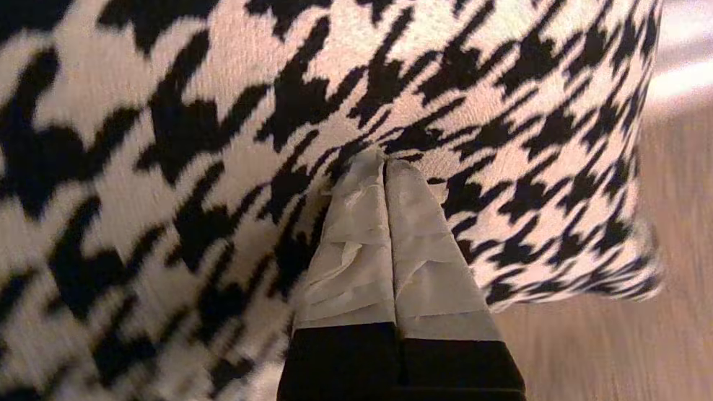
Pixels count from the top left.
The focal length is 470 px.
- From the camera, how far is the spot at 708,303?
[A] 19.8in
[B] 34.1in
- [A] 19.8in
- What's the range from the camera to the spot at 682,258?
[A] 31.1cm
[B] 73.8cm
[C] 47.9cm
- [C] 47.9cm
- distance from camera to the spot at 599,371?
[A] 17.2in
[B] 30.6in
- [A] 17.2in
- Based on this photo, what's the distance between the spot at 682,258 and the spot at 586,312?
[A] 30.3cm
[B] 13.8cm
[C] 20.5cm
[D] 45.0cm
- [B] 13.8cm
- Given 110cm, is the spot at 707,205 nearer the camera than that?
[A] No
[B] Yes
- [B] Yes
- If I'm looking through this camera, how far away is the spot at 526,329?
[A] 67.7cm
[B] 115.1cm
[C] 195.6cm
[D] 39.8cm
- [D] 39.8cm
